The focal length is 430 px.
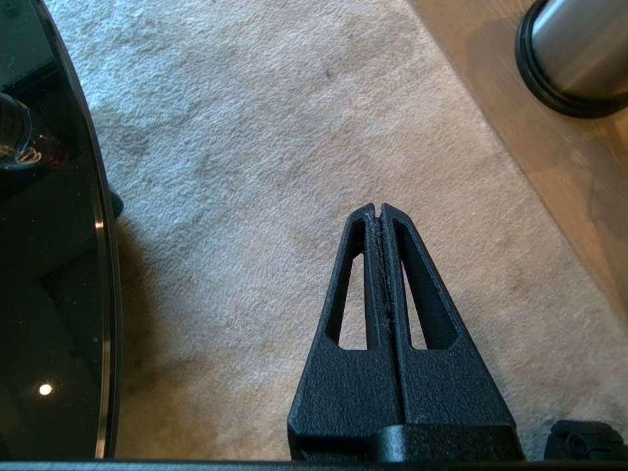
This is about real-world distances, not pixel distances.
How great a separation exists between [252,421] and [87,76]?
2.018 ft

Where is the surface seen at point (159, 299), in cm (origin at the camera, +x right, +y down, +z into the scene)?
(-23.8, 9.9, 67.2)

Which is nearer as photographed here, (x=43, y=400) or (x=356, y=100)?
(x=43, y=400)

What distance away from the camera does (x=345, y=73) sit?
70.4 cm

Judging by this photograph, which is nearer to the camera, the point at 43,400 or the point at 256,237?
the point at 43,400

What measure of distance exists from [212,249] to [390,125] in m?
0.347

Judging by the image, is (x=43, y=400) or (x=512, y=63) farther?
(x=512, y=63)

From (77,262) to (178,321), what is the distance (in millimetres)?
452

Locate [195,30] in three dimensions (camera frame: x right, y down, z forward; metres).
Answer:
(-0.197, -0.341, 0.727)

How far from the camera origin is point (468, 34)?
2.316 ft

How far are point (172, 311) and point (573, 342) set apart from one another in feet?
2.039

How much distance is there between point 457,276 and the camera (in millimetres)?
651

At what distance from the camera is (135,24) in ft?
2.407

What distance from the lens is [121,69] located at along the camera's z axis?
2.377 feet

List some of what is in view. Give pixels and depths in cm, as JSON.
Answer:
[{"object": "glossy round black table", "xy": [8, 275], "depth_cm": 23.7}]

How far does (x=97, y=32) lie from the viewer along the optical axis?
28.96 inches

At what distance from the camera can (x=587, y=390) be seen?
2.029ft

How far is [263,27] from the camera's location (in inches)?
28.40
